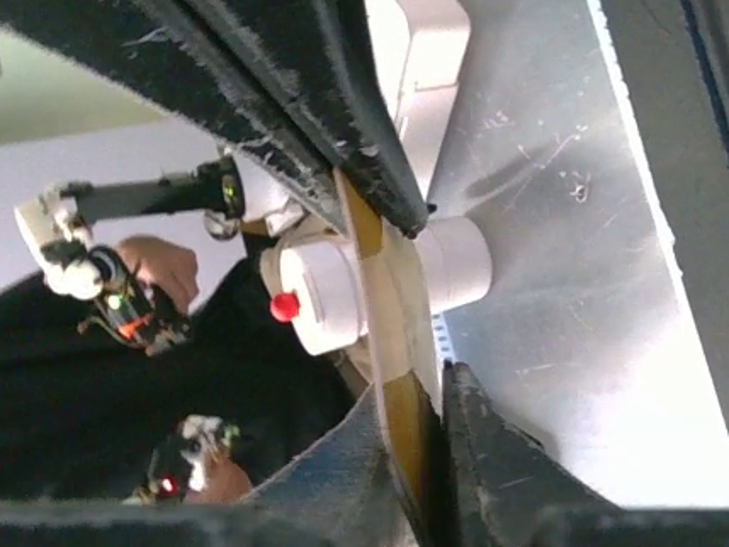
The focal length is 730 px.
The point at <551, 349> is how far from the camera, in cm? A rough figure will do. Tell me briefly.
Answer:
The distance from the camera to the point at <551, 349> is 56 cm.
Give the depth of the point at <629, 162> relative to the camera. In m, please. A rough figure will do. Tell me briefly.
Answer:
The depth of the point at <629, 162> is 0.43 m.
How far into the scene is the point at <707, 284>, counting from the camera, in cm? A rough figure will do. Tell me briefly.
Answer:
From the viewpoint of this photo, the point at <707, 284> is 39 cm away.
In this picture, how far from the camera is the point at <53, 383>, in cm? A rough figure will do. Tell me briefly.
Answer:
In this image, the depth of the point at <53, 383> is roughly 103 cm.
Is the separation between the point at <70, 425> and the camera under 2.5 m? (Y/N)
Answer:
Y
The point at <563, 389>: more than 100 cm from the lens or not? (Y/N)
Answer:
N
